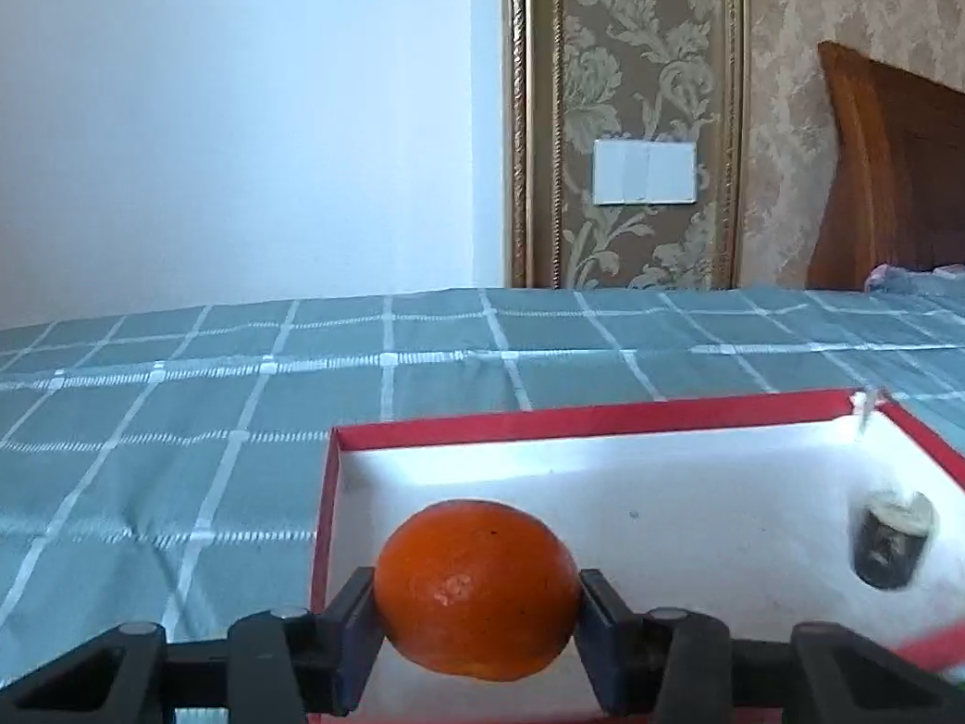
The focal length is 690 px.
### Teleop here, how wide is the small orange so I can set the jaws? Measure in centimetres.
4.0 cm.

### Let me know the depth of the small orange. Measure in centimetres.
12.3 cm.

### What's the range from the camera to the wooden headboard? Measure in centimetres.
109.3 cm.

